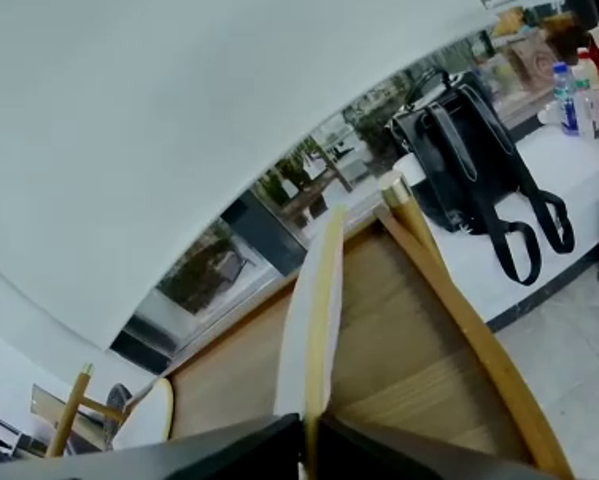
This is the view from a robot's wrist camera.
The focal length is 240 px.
Q: Is the surface at <506, 258> further away from the camera than the surface at <331, 135>? True or false?
A: false
Q: Distance of the surface at <197, 298> from the lens? Round it.
A: 146 centimetres
Q: Along the viewing direction, how far away is the surface at <164, 177>? Round it.
A: 58 centimetres
Q: Range to the surface at <96, 229>? Round it.
A: 62 centimetres
Q: Determine whether the surface at <278, 131> is positioned at a distance of less than 76 centimetres from the camera. True or false?
A: true
Q: Find the depth of the surface at <483, 294>. Round it.
A: 55 centimetres
